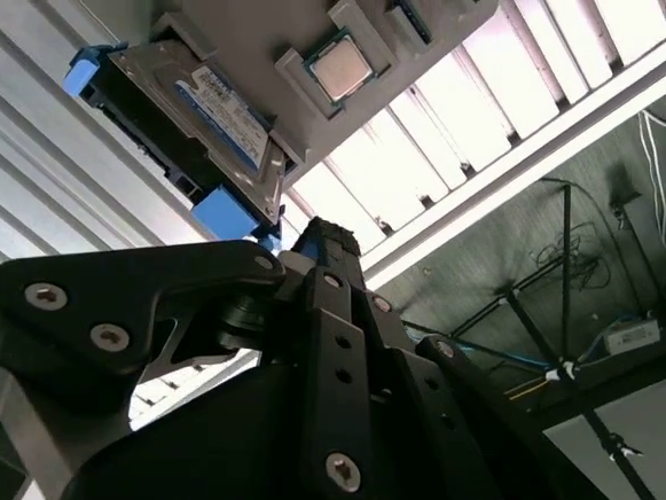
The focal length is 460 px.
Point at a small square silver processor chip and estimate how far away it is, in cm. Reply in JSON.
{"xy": [339, 69], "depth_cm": 30.7}
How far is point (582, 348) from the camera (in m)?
1.500
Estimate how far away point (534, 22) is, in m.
0.309
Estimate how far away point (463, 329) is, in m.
1.353
